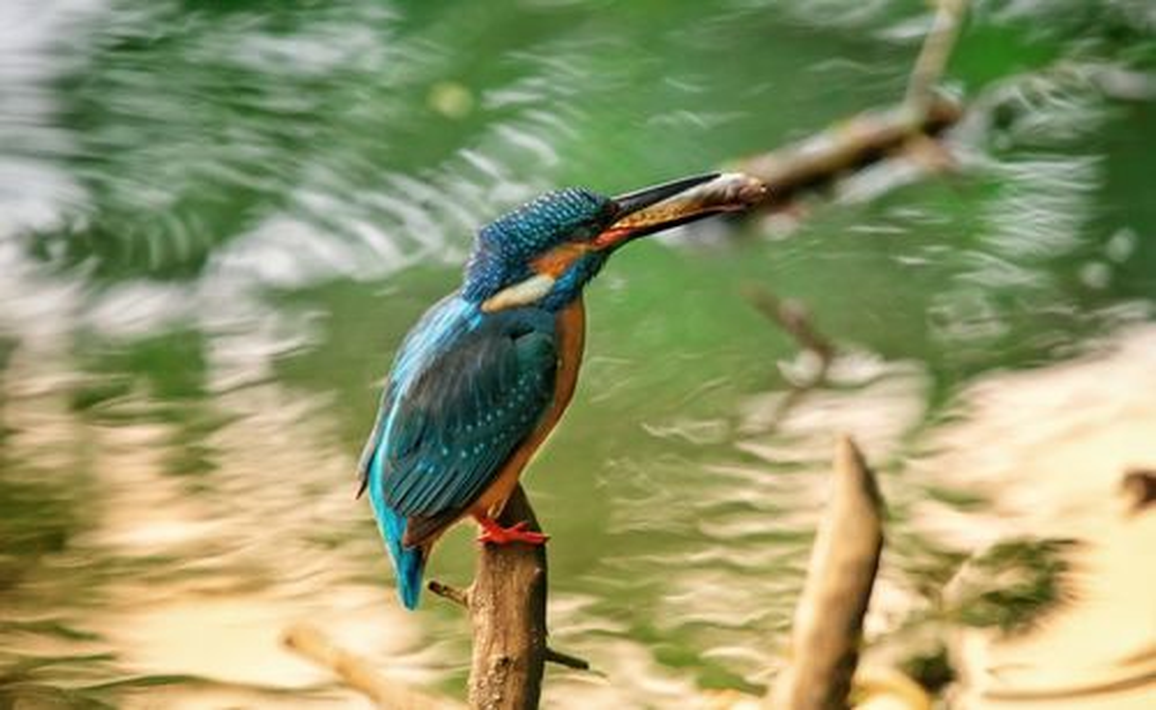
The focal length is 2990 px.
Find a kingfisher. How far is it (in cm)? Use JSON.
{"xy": [502, 364], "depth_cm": 73.3}
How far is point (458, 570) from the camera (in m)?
0.943
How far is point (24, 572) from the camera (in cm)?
96.6
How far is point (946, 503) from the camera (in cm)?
97.3
